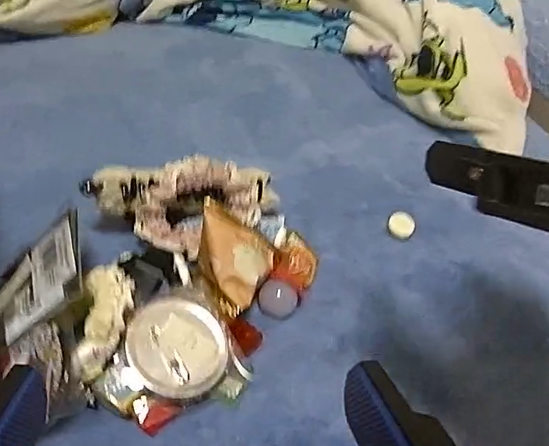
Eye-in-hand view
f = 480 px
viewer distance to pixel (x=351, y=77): 55.3 cm
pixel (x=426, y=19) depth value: 49.9 cm
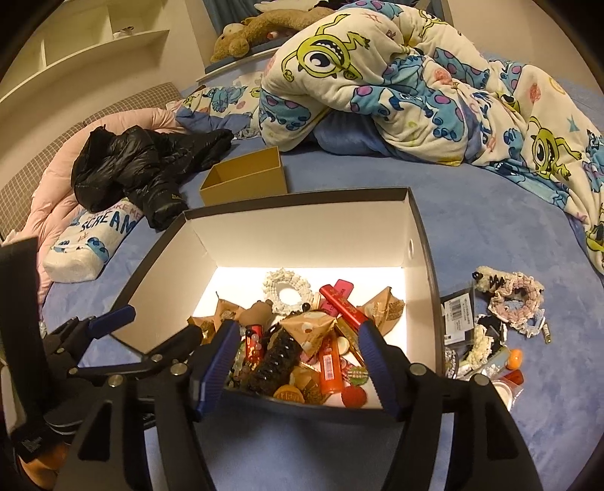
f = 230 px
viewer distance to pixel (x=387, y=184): 46.0 cm
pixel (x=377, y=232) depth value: 25.6 cm
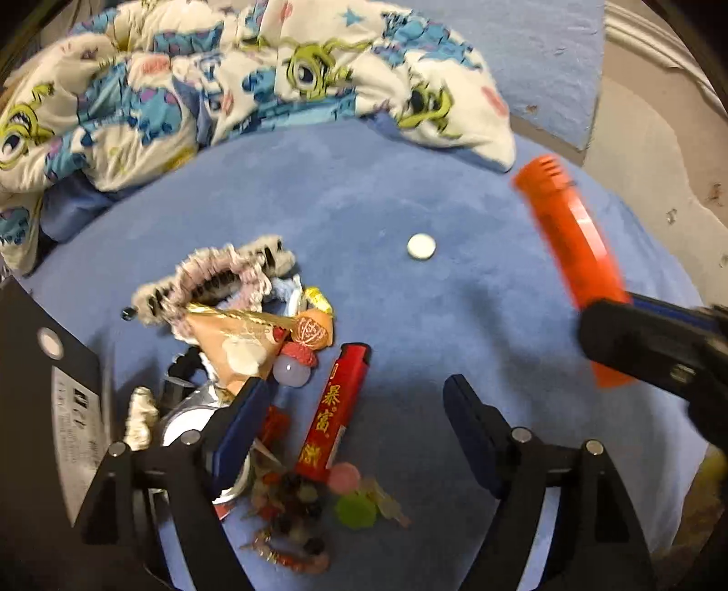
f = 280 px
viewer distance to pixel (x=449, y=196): 23.5 cm
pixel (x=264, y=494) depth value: 10.8 cm
